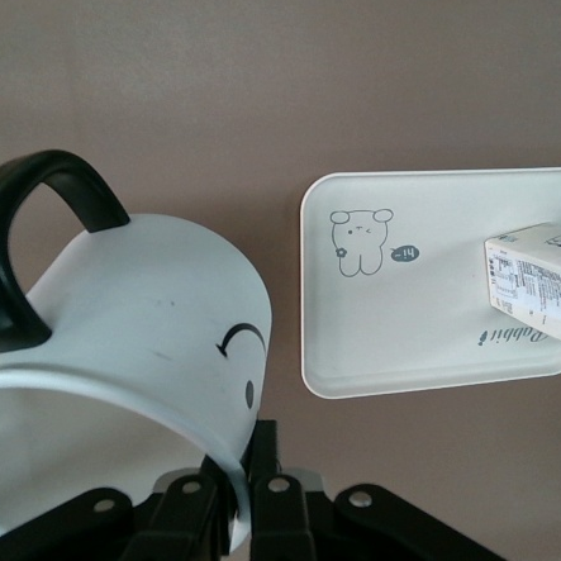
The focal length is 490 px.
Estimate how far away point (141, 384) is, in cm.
11.3
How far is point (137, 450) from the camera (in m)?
0.19
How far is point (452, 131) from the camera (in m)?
0.44
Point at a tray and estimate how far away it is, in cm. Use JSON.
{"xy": [399, 319], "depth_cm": 48.1}
